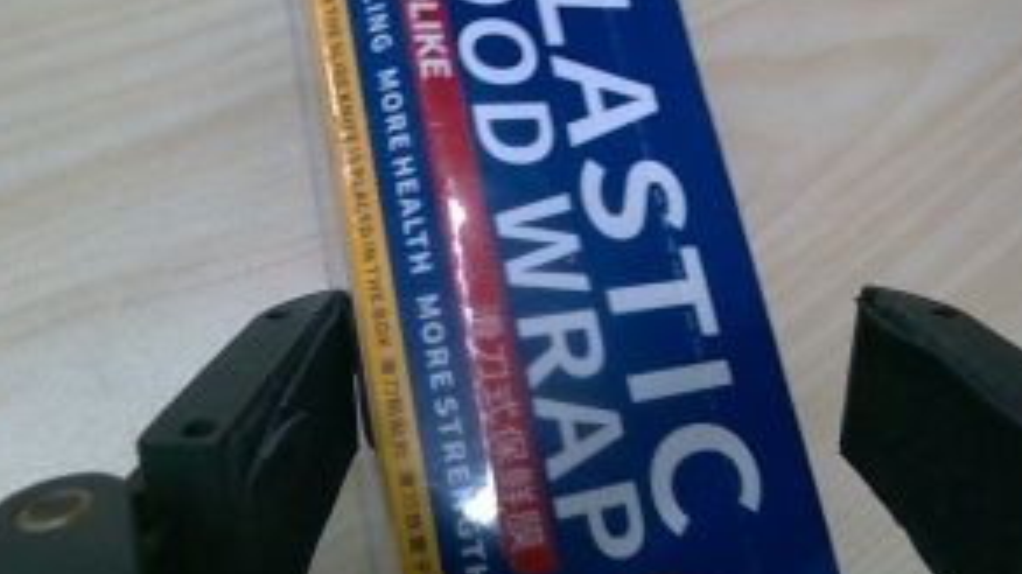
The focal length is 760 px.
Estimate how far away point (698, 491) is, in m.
0.084
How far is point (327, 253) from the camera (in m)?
0.136
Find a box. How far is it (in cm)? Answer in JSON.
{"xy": [617, 565], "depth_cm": 7.9}
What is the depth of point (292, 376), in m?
0.077
